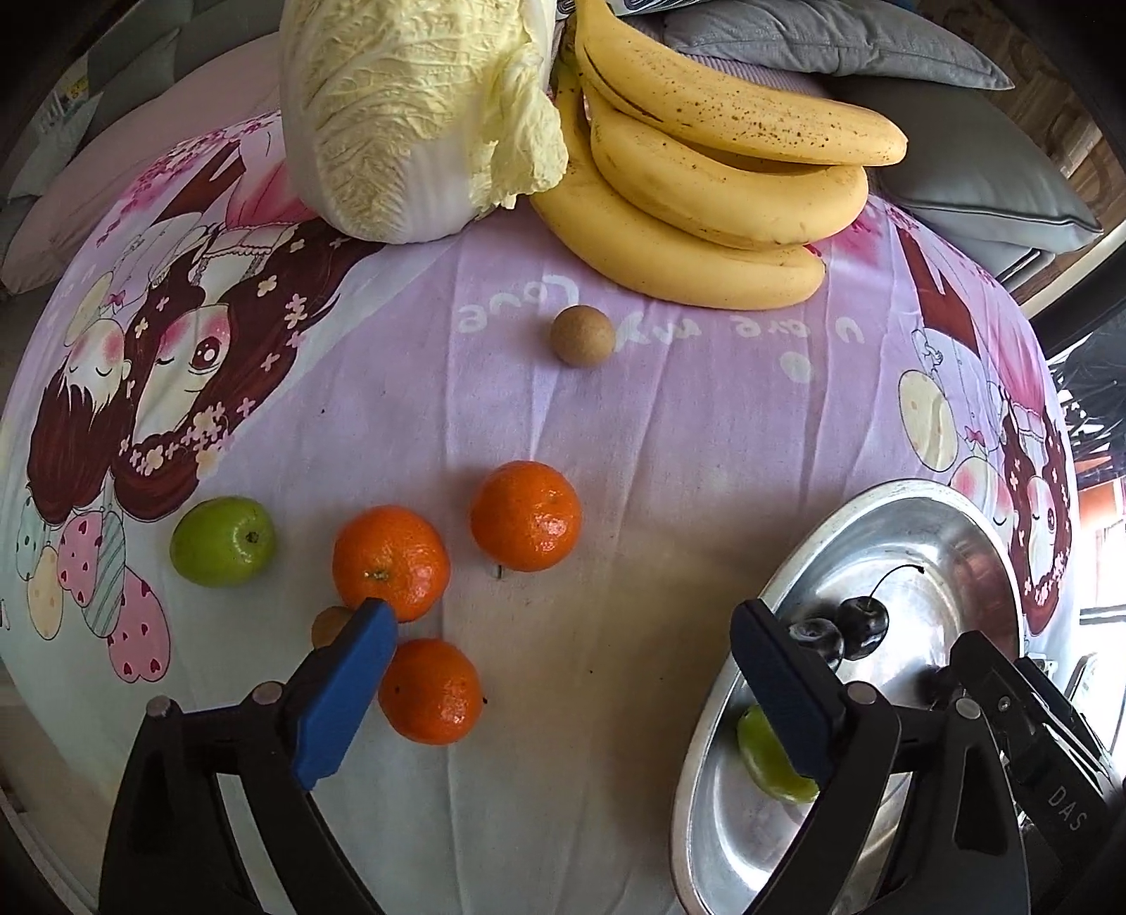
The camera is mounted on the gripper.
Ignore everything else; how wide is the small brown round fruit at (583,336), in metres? 0.026 m
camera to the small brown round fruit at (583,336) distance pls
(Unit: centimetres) 15.4 cm
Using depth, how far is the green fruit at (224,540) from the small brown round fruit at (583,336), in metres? 0.156 m
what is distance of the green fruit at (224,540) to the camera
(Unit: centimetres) 12.2 cm
